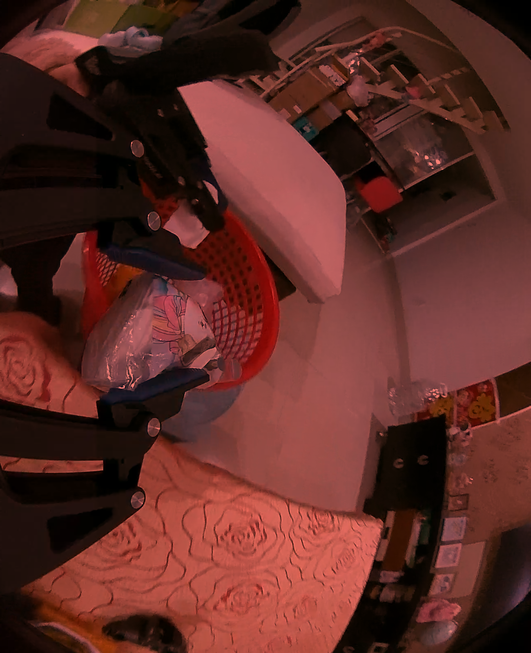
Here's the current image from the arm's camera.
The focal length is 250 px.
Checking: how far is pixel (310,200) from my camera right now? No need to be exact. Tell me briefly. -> The depth is 0.56 metres.
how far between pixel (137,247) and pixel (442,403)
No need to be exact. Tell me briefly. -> Approximately 2.03 metres.
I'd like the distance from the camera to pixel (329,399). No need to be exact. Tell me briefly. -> Its depth is about 1.10 metres.
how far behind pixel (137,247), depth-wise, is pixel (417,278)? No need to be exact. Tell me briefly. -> 2.54 metres, approximately.
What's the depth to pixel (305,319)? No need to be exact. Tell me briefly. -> Around 1.20 metres.
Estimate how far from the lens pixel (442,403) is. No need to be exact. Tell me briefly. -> Roughly 1.44 metres from the viewpoint.
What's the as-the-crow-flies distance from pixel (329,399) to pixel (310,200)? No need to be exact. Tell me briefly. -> I get 0.87 metres.
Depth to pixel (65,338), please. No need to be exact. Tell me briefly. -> 0.42 metres.
